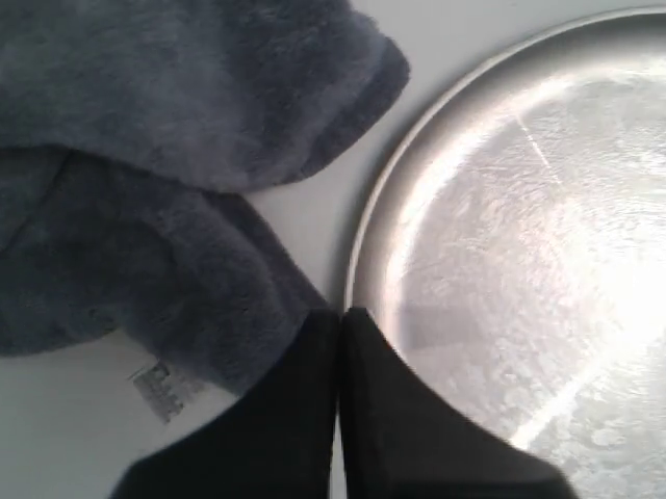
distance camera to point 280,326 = 222 mm
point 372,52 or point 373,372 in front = point 373,372
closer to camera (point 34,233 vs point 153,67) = point 153,67
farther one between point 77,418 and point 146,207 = point 77,418
